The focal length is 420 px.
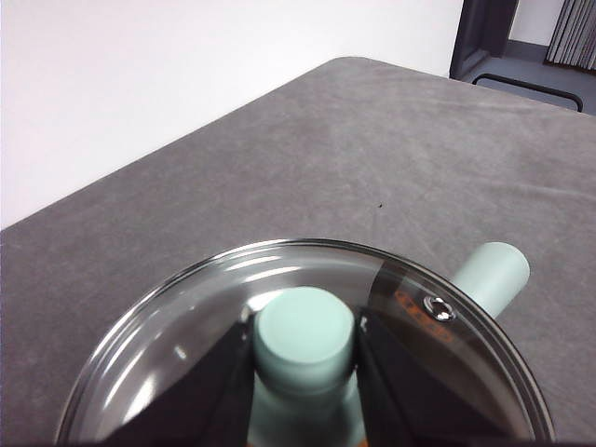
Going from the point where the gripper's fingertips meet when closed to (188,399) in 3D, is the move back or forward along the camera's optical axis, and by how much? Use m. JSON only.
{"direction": "back", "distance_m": 0.045}

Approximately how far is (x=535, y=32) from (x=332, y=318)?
132.98 inches

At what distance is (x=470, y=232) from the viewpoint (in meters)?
0.43

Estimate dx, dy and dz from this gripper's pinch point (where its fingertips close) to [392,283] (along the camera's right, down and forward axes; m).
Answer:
(0.037, -0.004, 0.061)

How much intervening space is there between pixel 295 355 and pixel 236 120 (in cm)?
54.7

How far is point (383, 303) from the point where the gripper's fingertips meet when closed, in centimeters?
6.8

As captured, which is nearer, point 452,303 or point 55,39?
point 452,303

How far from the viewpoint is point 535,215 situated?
44.8 centimetres

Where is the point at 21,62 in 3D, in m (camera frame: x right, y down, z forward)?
(-0.263, -0.149, 0.392)

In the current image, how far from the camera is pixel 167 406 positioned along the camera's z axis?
0.08m

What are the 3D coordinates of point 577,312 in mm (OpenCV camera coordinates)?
(228, 74, 355)

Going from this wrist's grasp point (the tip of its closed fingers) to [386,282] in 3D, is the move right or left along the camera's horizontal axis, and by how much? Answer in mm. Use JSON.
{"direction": "right", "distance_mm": 35}

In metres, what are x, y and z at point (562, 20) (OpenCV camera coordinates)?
(1.628, -1.287, 2.680)

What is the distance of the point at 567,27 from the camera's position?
2.68m

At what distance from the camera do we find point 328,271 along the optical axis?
0.20m

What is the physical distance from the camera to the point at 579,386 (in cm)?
30.5

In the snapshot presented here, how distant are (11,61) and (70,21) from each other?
0.07 metres

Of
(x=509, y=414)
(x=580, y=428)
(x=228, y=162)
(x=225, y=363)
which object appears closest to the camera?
(x=225, y=363)

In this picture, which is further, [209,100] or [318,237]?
[209,100]

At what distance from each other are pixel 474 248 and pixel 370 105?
1.038 feet

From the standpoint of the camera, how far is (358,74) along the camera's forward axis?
2.422 ft

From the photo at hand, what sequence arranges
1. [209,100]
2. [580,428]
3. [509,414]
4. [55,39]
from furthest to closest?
1. [209,100]
2. [55,39]
3. [580,428]
4. [509,414]

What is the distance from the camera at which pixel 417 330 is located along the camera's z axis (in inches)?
6.84

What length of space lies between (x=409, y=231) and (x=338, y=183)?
4.19 inches

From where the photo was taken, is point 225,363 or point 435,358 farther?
point 435,358

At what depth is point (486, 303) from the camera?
22.0cm
